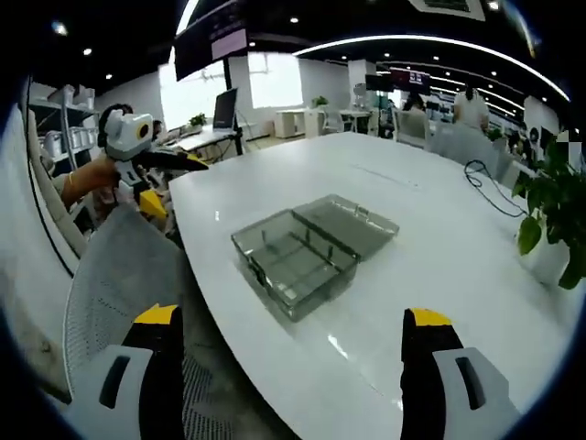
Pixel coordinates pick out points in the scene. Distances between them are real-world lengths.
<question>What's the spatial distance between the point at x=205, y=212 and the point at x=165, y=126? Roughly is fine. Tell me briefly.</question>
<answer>Estimated: 4.6 metres.</answer>
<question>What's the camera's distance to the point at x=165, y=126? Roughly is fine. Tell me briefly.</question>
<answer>Roughly 3.3 metres from the viewpoint.</answer>
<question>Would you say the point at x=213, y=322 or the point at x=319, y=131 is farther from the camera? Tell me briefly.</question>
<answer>Probably the point at x=319, y=131.</answer>
